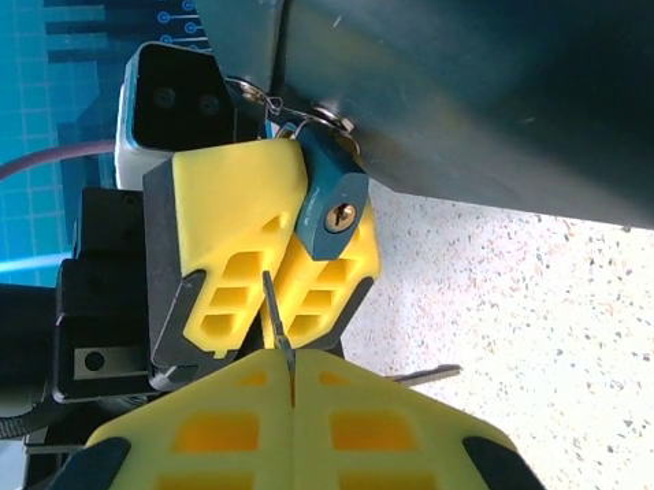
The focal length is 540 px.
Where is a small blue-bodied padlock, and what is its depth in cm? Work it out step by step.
Location: (334, 201)
Edges: (331, 134), (331, 259)
Size in pixels = 259 - 134 = 125 px
Physical size ~ 3.1 cm
Distance = focal length * physical size / size in pixels = 540 * 3.1 / 125 = 13.4 cm
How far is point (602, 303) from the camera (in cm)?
20.7
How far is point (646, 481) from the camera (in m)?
0.195
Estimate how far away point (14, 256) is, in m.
0.732
